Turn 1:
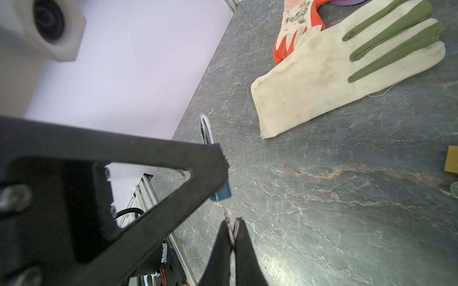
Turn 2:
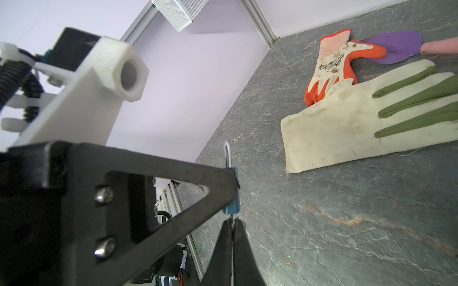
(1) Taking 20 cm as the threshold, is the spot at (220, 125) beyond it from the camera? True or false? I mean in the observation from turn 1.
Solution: true
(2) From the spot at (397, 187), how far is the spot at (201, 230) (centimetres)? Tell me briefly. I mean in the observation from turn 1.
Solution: Around 31.5 cm, point to point.
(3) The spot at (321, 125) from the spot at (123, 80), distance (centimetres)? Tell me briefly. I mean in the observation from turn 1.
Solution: Straight line: 55.6 cm.
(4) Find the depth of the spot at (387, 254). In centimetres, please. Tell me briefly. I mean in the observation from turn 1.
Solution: It's about 15.9 cm away.
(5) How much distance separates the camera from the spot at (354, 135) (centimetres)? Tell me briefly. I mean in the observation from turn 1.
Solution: Estimated at 21.1 cm.
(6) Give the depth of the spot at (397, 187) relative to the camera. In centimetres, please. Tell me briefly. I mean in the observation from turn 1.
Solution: Maybe 17.0 cm.
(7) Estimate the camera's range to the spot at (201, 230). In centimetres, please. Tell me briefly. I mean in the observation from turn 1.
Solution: About 33.0 cm.
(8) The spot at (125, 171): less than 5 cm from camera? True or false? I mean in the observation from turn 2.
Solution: false
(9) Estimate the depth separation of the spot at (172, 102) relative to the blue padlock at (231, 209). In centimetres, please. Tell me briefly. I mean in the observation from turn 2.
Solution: My estimate is 50.2 cm.
